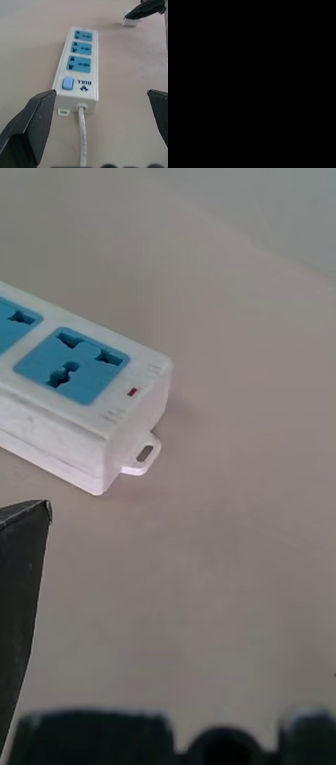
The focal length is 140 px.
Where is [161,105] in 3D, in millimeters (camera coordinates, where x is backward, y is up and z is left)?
(-83, -13, -48)

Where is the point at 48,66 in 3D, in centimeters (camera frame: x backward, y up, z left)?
(-23.9, 3.0, 6.0)

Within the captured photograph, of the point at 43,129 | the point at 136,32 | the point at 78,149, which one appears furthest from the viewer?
the point at 136,32

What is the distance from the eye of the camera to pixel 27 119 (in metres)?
0.06

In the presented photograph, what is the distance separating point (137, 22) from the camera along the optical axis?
369mm

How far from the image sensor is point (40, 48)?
267 mm

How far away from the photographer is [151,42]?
0.33 metres

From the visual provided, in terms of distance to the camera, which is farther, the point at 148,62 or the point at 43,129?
the point at 148,62

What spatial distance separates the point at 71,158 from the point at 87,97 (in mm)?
68

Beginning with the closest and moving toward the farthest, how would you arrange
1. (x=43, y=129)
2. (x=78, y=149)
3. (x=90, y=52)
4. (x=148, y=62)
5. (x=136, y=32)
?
(x=43, y=129), (x=78, y=149), (x=90, y=52), (x=148, y=62), (x=136, y=32)

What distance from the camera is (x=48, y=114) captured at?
8.8 centimetres

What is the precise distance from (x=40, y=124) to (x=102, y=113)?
12.7 cm

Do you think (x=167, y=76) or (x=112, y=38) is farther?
(x=112, y=38)

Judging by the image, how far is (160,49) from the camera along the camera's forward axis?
31.5 cm

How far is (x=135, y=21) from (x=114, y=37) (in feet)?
0.32

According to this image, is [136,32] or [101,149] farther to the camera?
[136,32]

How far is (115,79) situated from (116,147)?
0.11 metres

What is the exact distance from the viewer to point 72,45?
0.22m

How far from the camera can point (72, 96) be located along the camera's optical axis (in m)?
0.16

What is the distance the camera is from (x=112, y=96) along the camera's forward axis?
0.688 feet

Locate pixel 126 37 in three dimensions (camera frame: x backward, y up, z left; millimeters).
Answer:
(-335, 115, -104)

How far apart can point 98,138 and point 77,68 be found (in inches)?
3.70

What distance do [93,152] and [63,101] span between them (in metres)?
0.07
